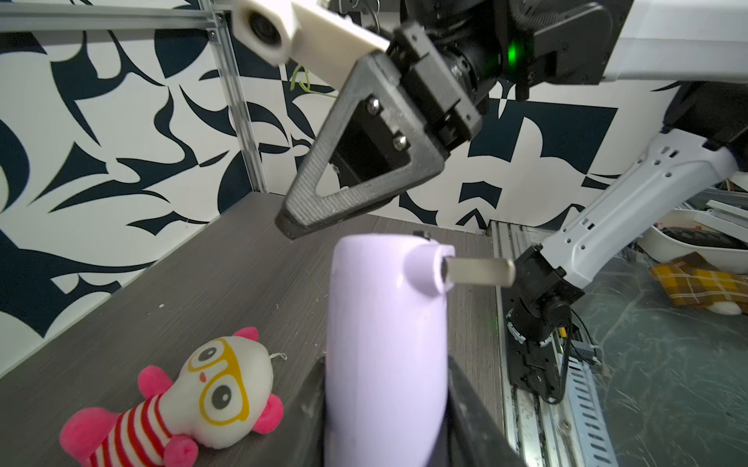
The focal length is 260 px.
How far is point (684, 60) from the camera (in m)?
0.196
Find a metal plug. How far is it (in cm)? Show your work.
Pixel: (480, 271)
Endpoints: (446, 270), (515, 273)
Size in the image = sqrt((515 - 446)^2 + (273 - 270)^2) = 69 px
True size ≈ 1.6 cm
Distance from the camera = focal length * true size / size in the image = 260 * 1.6 / 69 = 6.0 cm
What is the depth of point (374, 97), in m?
0.130
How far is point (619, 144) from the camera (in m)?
0.559
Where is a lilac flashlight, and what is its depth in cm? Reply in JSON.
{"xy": [385, 343], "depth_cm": 6.6}
